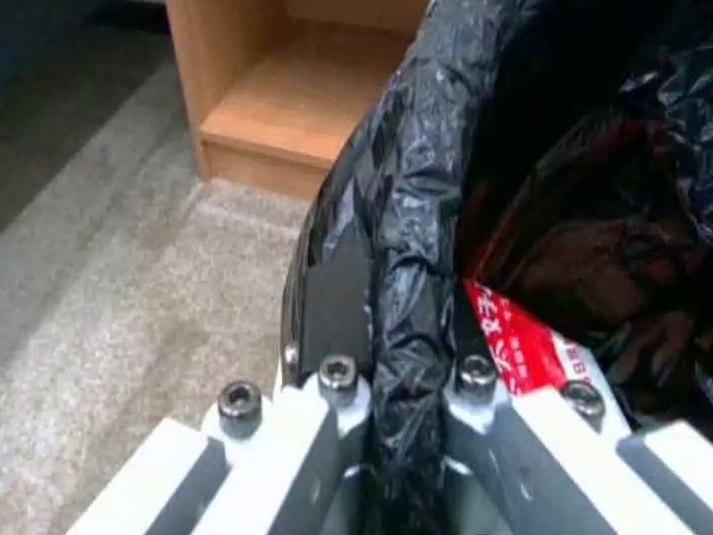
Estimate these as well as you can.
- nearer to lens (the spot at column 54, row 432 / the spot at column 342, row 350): spot at column 342, row 350
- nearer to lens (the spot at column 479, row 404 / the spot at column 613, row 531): spot at column 613, row 531
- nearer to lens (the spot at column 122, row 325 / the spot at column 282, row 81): spot at column 122, row 325
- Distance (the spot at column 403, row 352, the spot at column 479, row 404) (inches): 0.7
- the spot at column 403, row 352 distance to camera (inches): 3.7
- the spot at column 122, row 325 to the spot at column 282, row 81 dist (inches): 14.0
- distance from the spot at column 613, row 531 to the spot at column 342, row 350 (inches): 2.0
